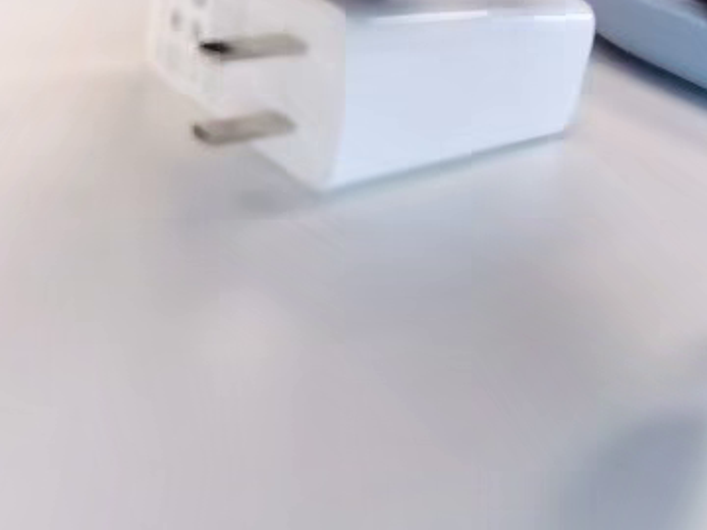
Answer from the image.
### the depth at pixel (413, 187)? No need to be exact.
Roughly 6 inches

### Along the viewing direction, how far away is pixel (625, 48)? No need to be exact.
Roughly 9 inches

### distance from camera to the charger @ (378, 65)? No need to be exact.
Roughly 5 inches

